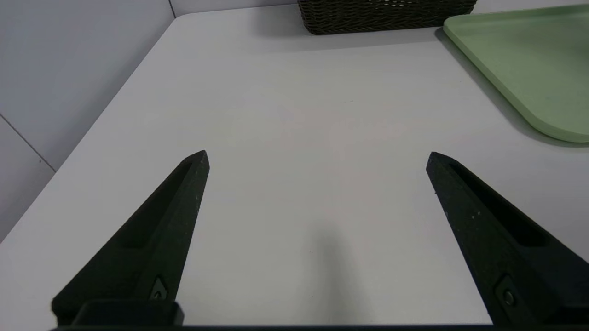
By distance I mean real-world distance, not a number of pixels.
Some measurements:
How far is the spot at pixel (161, 192) to the spot at pixel (244, 36)? Reply in plain English.
My estimate is 43.8 cm.

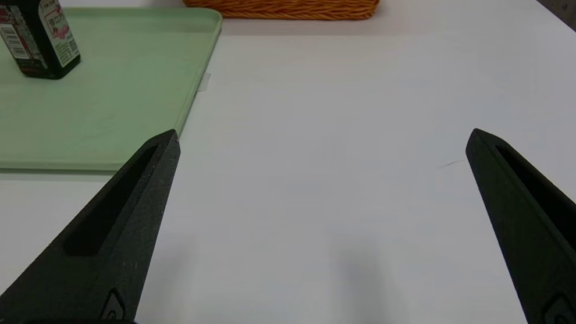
How far is the spot at pixel (182, 232) to the spot at pixel (374, 25)? Reply in plain English.
My estimate is 33.6 cm.

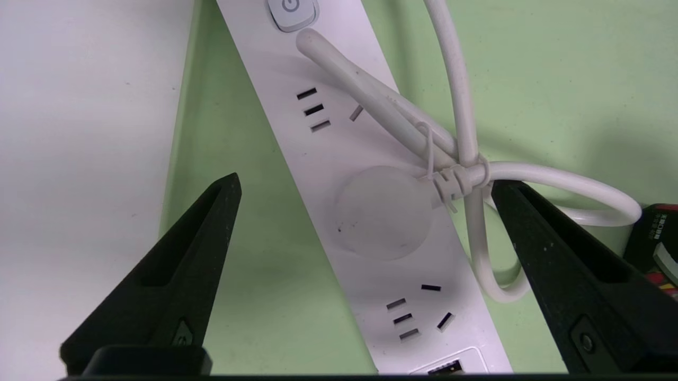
How far is the spot at pixel (265, 56) to the spot at pixel (46, 175)? Reply in plain English.
My estimate is 12.1 cm.

